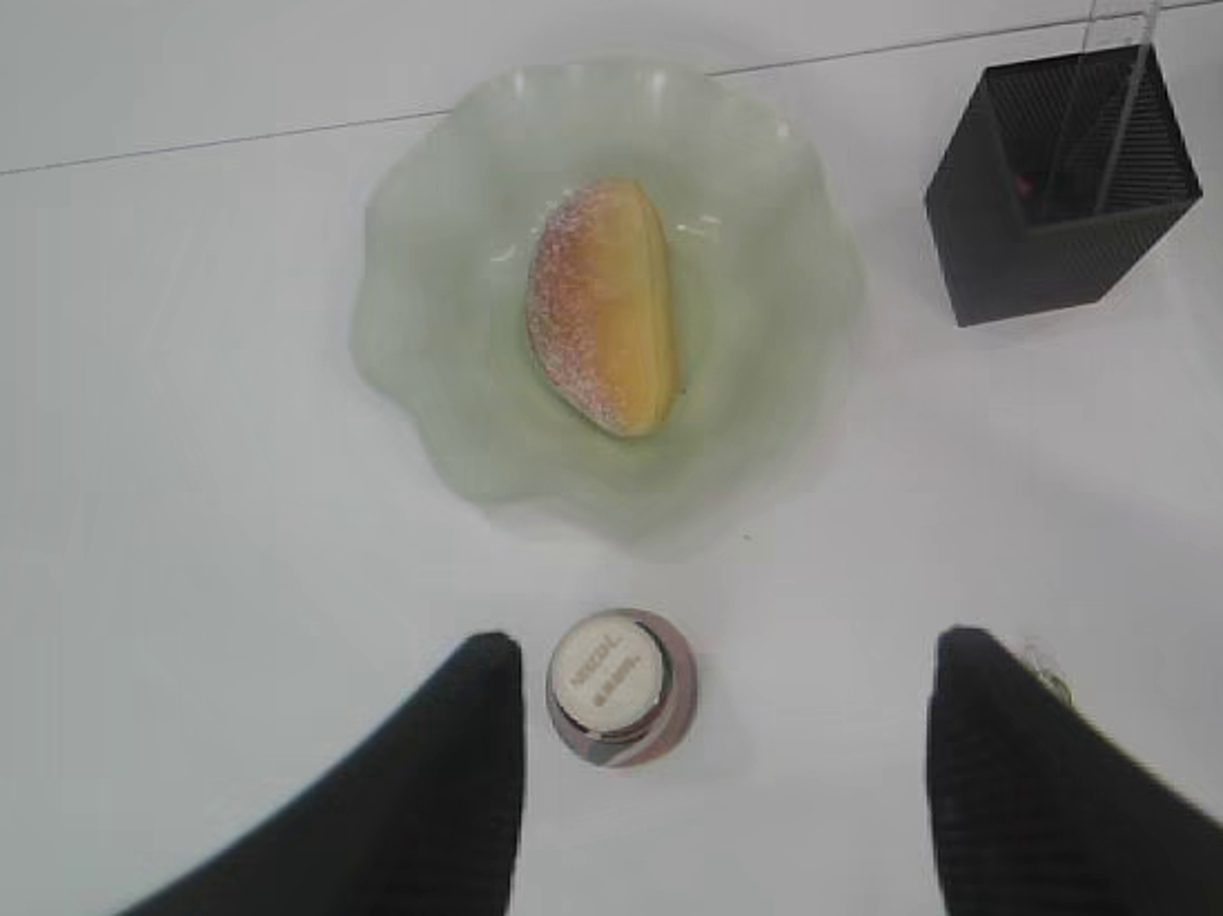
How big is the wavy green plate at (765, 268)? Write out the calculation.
Physical span ≈ 21.1 cm
Edges: (368, 241), (844, 340)
Span in the image = √((844 - 368)² + (340 - 241)²) = 486 px
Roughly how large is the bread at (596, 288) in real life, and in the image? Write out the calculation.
Physical span ≈ 10.8 cm
Edges: (588, 187), (609, 431)
Span in the image = √((609 - 588)² + (431 - 187)²) = 245 px
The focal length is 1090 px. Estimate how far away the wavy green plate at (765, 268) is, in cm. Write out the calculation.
Distance = focal length · physical span / span in the image = 1090 · 21.1 / 486 = 47.3 cm
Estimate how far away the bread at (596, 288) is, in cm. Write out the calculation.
Distance = focal length · physical span / span in the image = 1090 · 10.8 / 245 = 48.0 cm
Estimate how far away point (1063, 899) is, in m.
0.081
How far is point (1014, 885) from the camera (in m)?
0.092
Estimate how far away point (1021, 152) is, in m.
0.491
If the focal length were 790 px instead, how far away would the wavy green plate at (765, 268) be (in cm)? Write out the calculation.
Distance = focal length · physical span / span in the image = 790 · 21.1 / 486 = 34.3 cm
